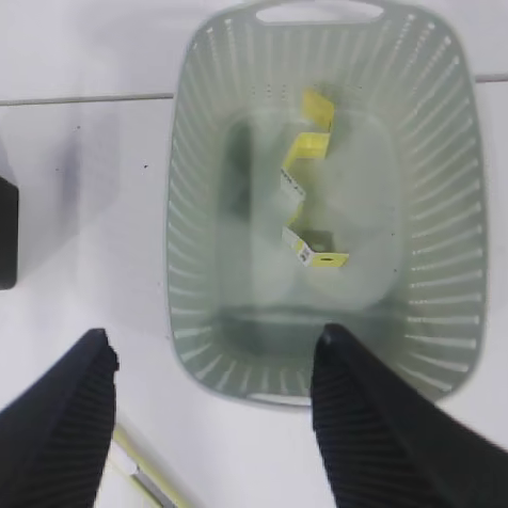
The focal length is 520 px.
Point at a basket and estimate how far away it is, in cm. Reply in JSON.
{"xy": [203, 156], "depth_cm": 33.5}
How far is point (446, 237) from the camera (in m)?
0.29
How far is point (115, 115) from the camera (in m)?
0.37
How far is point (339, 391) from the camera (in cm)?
9.8
